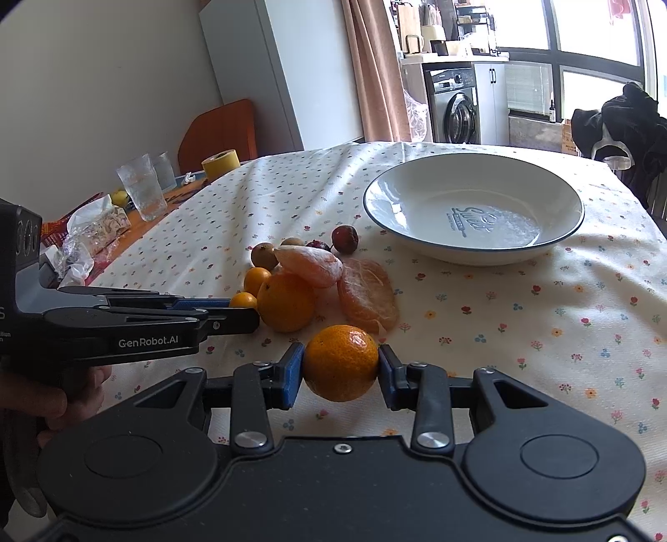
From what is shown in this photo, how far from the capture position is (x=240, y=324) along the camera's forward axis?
19.9cm

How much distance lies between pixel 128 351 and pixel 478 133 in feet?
7.522

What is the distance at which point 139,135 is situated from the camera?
1.039m

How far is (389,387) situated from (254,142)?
1.174 meters

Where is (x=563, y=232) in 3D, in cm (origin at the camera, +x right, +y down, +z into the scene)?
(17.2, -3.4, 19.7)

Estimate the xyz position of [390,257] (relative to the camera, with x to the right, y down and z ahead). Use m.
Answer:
(0.040, -0.016, 0.263)

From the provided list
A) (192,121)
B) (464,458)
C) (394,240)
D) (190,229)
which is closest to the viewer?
(464,458)

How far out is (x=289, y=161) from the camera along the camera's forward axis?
0.584m

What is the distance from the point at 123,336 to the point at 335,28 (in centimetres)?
130.9

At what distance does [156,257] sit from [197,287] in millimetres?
137

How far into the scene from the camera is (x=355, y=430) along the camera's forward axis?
0.149 meters

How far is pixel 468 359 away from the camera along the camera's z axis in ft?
0.555

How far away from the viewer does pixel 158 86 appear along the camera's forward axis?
3.315 ft

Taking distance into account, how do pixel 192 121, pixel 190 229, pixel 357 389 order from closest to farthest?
1. pixel 357 389
2. pixel 190 229
3. pixel 192 121

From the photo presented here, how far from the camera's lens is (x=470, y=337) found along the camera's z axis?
18.1cm

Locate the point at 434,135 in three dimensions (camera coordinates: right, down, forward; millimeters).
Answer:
(503, -778, 1547)

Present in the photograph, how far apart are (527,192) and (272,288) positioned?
0.876 feet

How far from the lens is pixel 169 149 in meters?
1.178

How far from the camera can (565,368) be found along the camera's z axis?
143mm

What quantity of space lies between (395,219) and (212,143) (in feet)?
3.793

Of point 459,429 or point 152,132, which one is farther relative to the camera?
point 152,132

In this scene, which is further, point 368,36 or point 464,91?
point 464,91

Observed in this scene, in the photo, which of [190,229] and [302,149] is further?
[302,149]
